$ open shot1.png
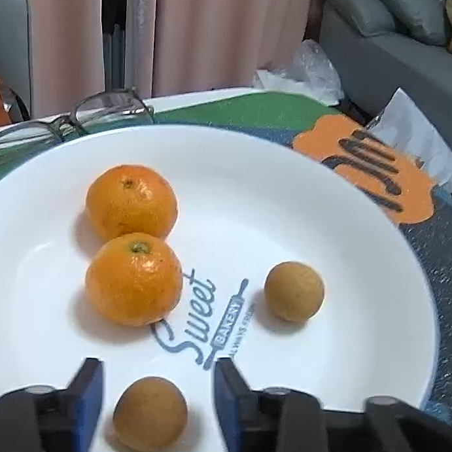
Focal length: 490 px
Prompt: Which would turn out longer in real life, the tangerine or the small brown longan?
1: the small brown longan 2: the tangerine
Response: 2

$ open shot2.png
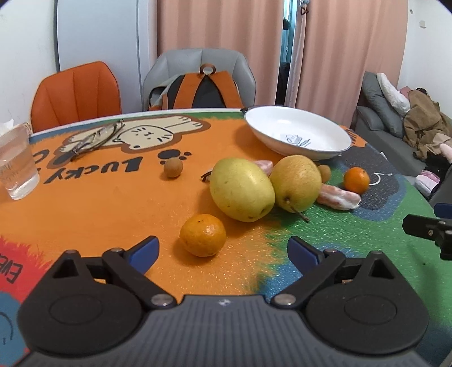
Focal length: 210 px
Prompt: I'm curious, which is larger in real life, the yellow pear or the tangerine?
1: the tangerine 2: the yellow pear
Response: 2

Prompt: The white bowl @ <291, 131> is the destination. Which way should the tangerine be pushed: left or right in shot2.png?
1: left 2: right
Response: 2

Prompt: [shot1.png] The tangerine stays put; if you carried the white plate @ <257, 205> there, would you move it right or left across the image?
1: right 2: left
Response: 2

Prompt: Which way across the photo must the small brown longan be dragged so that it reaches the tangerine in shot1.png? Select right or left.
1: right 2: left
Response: 2

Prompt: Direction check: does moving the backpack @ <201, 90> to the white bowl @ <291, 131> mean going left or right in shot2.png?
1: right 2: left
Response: 1

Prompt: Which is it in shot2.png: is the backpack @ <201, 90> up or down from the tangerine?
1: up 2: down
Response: 1

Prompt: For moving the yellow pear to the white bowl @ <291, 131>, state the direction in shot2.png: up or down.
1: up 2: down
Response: 1

